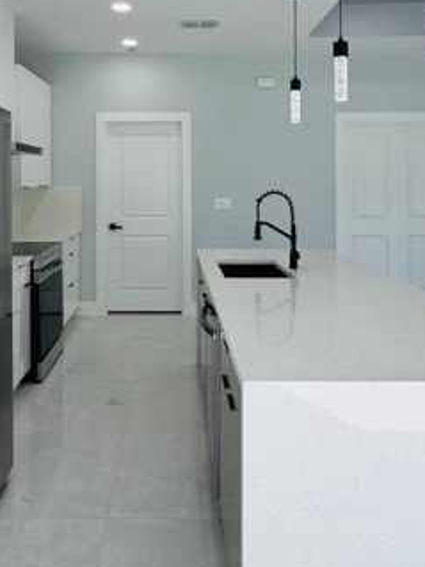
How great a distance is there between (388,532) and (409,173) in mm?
5363

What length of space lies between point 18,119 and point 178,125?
2.00 meters

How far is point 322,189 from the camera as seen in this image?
618 cm

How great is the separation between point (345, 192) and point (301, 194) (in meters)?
0.53

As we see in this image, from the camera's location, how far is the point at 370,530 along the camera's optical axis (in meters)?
1.63

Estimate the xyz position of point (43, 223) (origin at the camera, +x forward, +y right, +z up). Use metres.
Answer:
(5.41, -1.60, 0.60)

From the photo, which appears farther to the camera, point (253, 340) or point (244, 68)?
point (244, 68)

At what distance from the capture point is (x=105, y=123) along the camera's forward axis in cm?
585

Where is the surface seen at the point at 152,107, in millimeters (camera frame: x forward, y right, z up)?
(5868, -638, 1863)

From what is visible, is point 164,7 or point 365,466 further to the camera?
point 164,7

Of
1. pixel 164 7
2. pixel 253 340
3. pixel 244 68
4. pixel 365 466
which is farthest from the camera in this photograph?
pixel 244 68

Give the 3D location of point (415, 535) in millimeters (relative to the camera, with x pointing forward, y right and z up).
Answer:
(1641, 490, -596)

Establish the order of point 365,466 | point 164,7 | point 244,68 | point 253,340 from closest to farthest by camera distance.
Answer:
point 365,466
point 253,340
point 164,7
point 244,68

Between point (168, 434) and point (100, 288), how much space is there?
3.01 meters

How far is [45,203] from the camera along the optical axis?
5470mm

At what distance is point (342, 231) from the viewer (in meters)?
6.37

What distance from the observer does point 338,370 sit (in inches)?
64.0

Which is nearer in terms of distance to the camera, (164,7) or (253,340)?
(253,340)

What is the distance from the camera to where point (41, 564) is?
2.29 meters

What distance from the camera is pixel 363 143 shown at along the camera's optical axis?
6287 millimetres

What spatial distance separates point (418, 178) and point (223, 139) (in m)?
2.16

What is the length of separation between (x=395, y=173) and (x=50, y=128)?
146 inches

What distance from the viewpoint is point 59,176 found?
5.89 m
